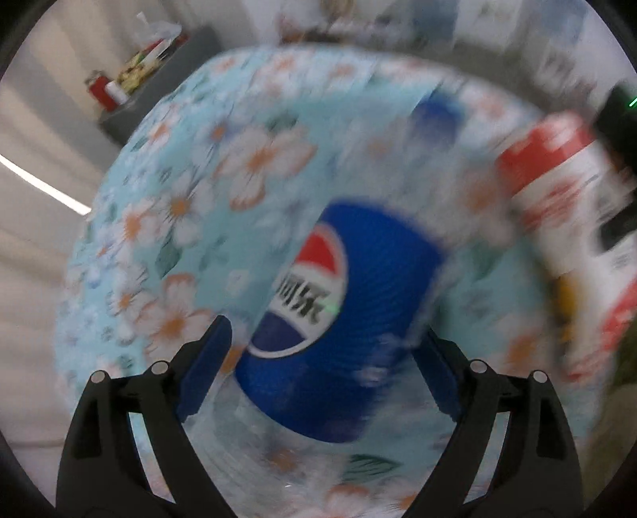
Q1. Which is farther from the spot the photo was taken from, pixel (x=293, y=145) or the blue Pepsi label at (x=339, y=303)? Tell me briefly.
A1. Probably pixel (x=293, y=145).

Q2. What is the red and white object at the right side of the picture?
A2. It looks like a red and white printed package, though it is too blurry to name for certain.

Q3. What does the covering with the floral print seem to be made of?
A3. It seems to be made of fabric.

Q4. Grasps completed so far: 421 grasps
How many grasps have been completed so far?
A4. 421 grasps

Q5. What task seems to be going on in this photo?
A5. The gripper seems to be picking up or placing a drink bottle.

